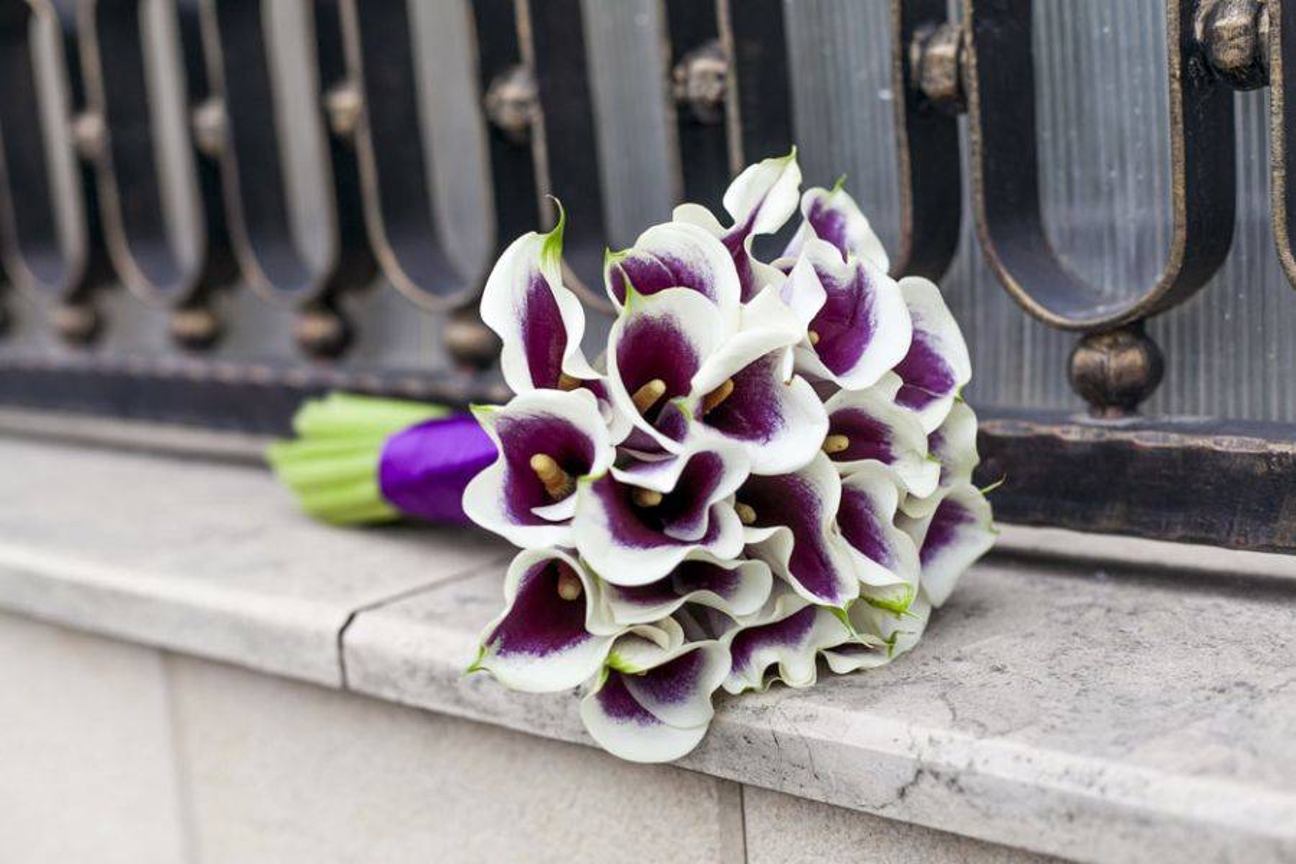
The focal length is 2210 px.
1. i need the depth for the bouquet of calla lilies at [699, 462]
I need it in centimetres.
85.9 centimetres
2. Give me the range from the camera to the purple satin ribbon at [434, 467]. I need it in centimetres.
112.9 centimetres
3. Depth to the surface at [1128, 45], please. I need it in centimetres.
107.9 centimetres
4. Where along the depth axis is the surface at [1106, 36], counting from the camera, in centimetres?
108.5 centimetres
5. Taking 40 centimetres as the threshold, is the surface at [858, 478] beyond it from the camera?
yes
6. So how far away from us is the surface at [1292, 0] in this picture, in centimetres?
92.4 centimetres
